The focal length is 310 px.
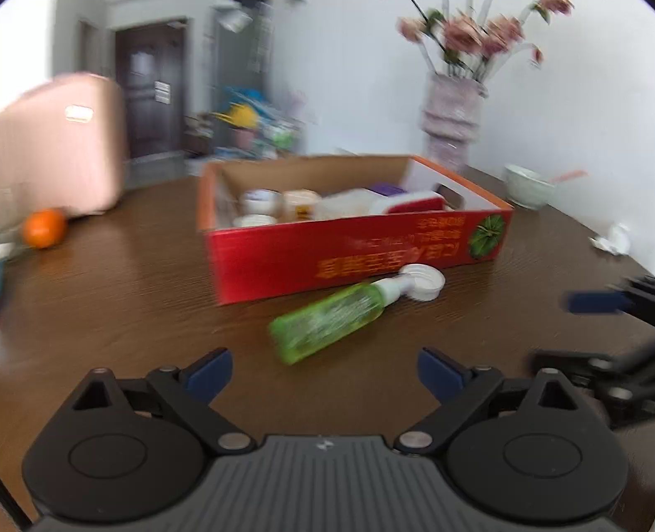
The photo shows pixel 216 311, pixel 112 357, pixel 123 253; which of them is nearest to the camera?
pixel 112 357

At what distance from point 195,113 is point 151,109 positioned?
26.48 inches

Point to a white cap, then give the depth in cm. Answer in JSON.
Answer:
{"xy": [424, 281], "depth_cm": 26.8}

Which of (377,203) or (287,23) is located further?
(287,23)

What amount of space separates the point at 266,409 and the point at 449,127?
2.099ft

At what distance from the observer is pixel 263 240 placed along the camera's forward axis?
22.8 cm

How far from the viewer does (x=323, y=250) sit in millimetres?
253

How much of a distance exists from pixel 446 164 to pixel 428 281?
1.571 ft

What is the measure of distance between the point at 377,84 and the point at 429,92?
71.0 cm

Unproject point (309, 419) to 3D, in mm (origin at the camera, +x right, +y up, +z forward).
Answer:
(-11, -92, 170)

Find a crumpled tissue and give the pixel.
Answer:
(615, 242)

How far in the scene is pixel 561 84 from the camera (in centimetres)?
47.2

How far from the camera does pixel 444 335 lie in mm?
235

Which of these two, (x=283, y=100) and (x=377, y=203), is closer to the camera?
(x=377, y=203)

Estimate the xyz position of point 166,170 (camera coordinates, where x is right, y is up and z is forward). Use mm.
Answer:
(-1958, 1179, 3291)

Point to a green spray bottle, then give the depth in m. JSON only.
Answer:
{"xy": [328, 321], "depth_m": 0.211}

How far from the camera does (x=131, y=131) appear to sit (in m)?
3.488

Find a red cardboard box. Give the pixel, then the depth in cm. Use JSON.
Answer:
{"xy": [353, 254], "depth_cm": 26.6}

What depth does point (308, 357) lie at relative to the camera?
212 mm

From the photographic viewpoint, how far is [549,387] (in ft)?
0.243

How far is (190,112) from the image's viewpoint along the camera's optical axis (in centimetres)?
376.4
